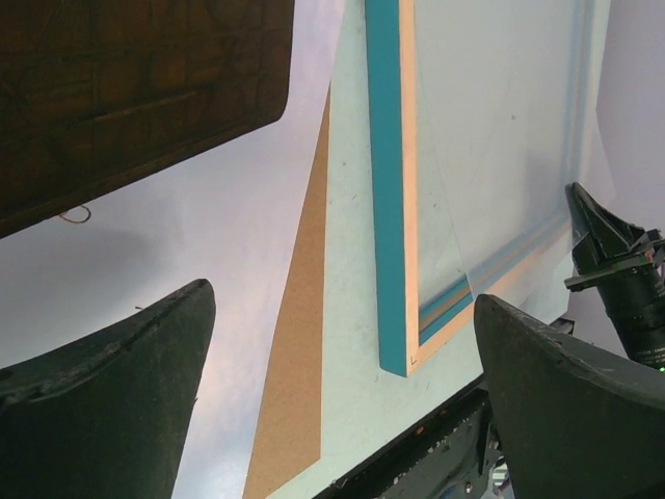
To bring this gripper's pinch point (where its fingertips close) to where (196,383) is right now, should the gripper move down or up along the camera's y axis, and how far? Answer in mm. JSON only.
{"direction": "down", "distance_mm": 21}

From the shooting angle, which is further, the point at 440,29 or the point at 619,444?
the point at 440,29

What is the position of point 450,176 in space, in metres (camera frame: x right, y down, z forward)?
(0.087, -0.054, 0.327)

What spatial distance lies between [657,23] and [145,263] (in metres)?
0.815

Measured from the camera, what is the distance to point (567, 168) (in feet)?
1.862

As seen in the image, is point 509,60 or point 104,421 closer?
point 104,421

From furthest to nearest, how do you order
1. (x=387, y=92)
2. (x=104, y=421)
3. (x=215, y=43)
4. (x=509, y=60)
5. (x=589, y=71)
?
(x=589, y=71) → (x=509, y=60) → (x=387, y=92) → (x=215, y=43) → (x=104, y=421)

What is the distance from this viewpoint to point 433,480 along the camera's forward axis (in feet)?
1.240

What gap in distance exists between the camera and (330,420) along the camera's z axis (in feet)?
0.835

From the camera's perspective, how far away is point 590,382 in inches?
3.03

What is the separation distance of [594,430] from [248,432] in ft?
0.524

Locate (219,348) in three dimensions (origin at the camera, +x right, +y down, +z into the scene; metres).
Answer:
(-0.046, 0.040, 0.183)

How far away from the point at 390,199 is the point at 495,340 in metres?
0.133

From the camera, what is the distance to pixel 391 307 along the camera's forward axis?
268 mm

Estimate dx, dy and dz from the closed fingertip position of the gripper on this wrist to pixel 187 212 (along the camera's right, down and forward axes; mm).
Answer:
(-56, -32, 13)

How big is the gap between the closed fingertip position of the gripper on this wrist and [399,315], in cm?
12.5

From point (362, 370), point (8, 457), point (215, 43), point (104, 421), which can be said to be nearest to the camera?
point (8, 457)

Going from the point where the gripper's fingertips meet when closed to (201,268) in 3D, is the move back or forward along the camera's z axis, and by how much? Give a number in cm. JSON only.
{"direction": "forward", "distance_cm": 2.2}

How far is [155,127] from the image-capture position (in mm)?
149

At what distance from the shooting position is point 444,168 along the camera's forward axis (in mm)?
317

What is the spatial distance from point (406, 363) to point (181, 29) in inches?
8.36

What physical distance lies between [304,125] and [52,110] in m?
0.099

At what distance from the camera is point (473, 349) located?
412 mm

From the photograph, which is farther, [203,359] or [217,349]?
[217,349]

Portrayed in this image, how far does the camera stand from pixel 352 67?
22.5 centimetres

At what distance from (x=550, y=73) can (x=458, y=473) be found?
421 mm

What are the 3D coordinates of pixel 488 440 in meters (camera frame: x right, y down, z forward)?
(0.163, 0.198, 0.456)
